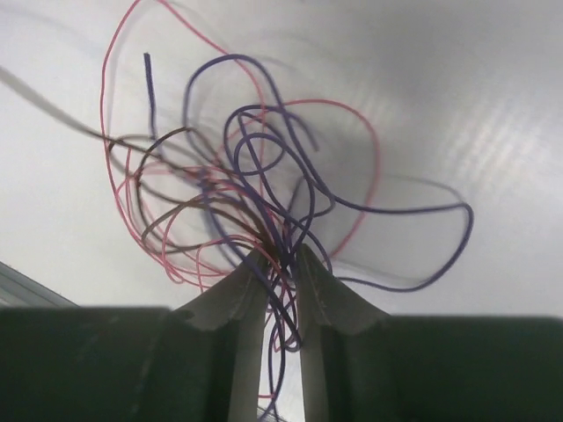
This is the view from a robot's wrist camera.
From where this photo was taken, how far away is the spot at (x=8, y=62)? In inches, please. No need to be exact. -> 8 inches.
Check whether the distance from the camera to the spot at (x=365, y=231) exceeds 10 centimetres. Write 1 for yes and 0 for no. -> 1
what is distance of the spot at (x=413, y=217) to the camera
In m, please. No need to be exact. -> 0.16 metres.
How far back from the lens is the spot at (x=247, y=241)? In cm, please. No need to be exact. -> 17 centimetres.
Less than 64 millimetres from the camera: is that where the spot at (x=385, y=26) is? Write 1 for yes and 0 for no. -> 0
